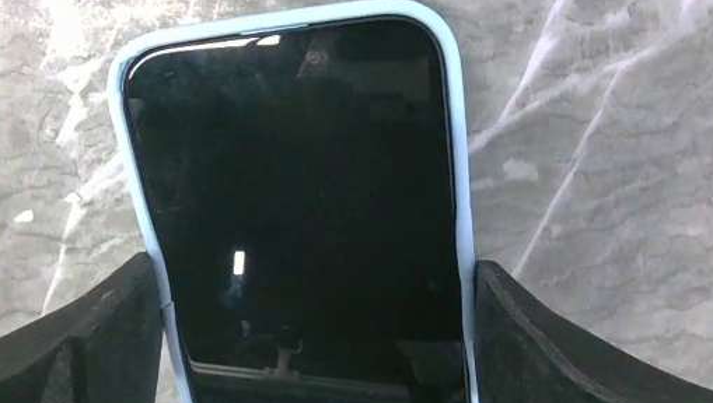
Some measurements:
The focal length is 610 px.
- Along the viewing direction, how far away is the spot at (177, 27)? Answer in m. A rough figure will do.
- Approx. 0.13 meters
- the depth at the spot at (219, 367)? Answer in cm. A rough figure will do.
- Approx. 16 centimeters
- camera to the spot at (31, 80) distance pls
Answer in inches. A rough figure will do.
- Approx. 5 inches
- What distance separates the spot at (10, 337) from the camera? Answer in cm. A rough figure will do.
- Approx. 9 centimeters
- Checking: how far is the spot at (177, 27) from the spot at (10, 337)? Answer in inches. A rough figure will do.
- Approx. 3 inches
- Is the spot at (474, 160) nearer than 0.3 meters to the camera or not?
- Yes
